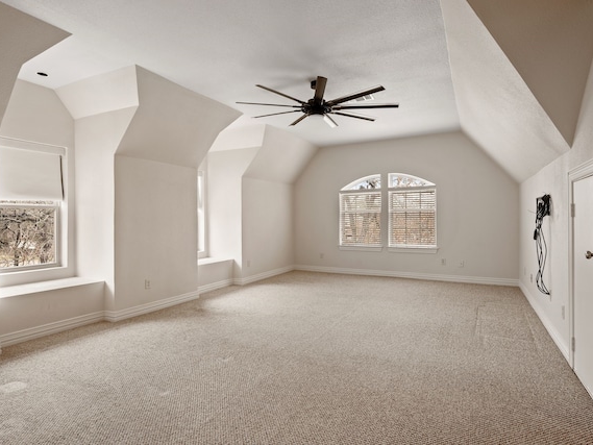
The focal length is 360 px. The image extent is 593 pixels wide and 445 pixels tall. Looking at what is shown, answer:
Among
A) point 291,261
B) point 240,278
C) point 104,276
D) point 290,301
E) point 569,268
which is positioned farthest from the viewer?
point 291,261

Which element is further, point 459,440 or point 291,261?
point 291,261

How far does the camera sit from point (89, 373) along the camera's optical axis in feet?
9.80

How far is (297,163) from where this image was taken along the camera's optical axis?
315 inches

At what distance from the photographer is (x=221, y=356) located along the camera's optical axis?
3.32 m

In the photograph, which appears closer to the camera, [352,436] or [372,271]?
[352,436]

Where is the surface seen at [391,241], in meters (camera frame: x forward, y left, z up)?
(7.58, -1.99, -0.39)

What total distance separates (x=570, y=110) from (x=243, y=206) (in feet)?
17.3

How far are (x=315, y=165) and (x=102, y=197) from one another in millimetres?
4861

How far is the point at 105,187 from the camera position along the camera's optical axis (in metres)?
4.51

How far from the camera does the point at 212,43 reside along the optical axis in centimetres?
329

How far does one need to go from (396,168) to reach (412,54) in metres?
4.04

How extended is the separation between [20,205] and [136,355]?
252cm

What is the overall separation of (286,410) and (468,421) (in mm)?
1150

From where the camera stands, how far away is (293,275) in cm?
782

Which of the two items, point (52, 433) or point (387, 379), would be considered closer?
point (52, 433)

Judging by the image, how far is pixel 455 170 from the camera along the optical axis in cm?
694

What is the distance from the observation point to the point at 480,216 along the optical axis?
6.75 meters

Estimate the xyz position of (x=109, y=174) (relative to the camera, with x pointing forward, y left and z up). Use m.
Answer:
(4.47, 2.32, 0.60)

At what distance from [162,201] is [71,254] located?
4.42ft

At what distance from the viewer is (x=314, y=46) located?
3353 millimetres

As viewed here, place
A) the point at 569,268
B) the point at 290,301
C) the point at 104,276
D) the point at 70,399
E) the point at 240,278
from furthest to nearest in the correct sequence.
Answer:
the point at 240,278
the point at 290,301
the point at 104,276
the point at 569,268
the point at 70,399

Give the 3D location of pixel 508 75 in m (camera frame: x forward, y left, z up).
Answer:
(2.89, -1.69, 1.17)
